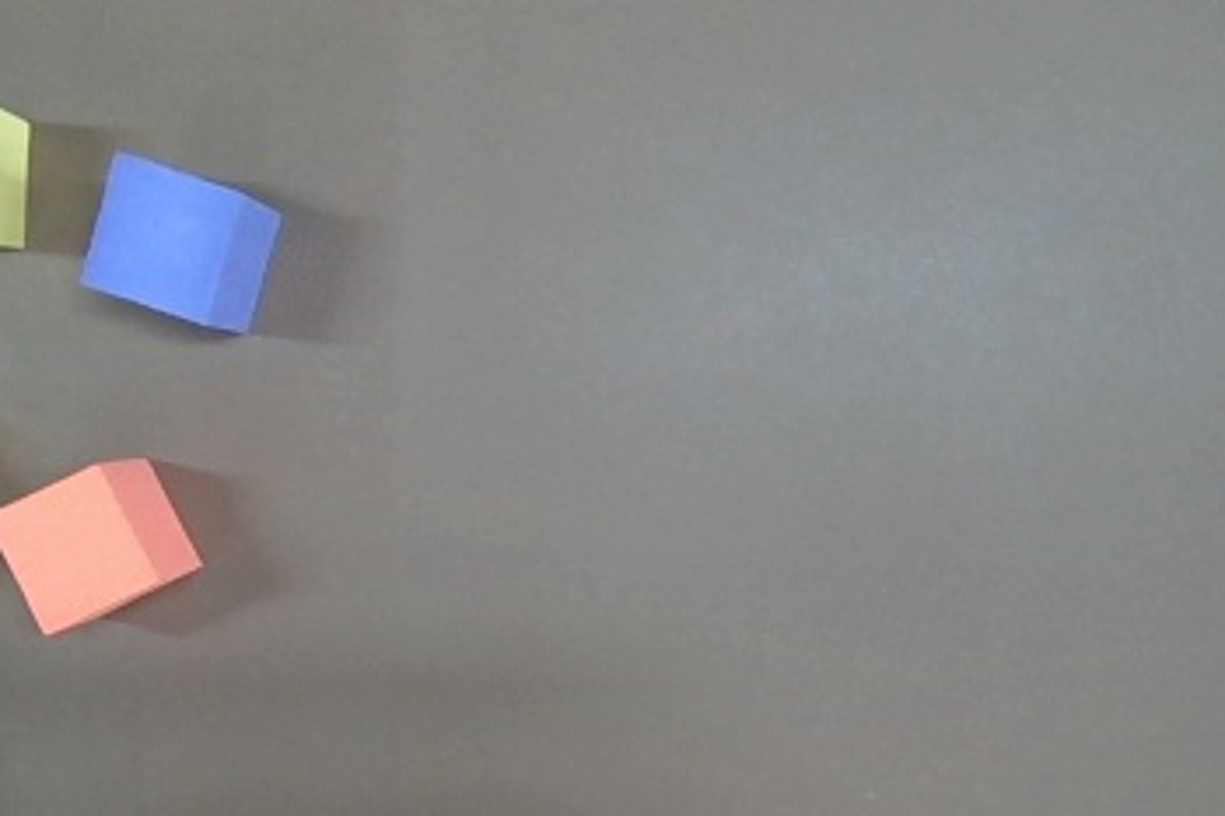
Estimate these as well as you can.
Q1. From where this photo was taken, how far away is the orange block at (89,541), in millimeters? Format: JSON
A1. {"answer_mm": 605}

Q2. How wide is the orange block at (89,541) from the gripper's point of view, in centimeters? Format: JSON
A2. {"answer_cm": 7.7}

